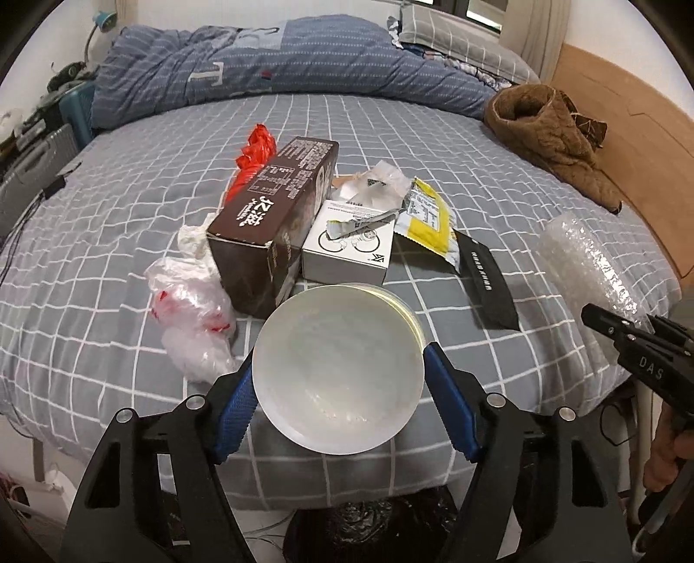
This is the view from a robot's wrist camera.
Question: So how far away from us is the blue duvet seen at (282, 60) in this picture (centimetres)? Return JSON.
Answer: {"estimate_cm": 57.6}

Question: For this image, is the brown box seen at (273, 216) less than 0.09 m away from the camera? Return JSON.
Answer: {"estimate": false}

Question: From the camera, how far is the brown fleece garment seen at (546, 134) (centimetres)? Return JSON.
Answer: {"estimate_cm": 45.7}

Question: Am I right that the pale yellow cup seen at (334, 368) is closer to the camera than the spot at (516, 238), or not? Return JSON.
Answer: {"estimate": true}

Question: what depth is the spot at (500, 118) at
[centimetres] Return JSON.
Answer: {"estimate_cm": 54.6}

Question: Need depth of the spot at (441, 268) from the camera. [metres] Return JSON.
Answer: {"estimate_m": 0.258}

